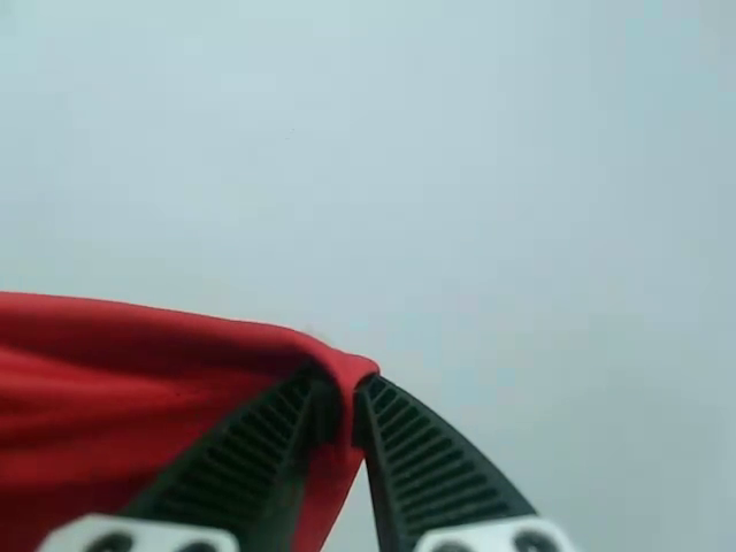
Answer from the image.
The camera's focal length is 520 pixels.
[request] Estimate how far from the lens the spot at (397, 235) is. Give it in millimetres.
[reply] around 348 mm
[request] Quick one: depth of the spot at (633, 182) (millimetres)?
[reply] around 388 mm
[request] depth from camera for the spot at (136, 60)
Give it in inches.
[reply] around 13.1 in
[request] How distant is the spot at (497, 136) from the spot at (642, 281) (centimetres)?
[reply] around 14.8 cm
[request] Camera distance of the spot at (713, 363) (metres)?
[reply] around 0.379 m
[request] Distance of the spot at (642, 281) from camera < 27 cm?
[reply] no
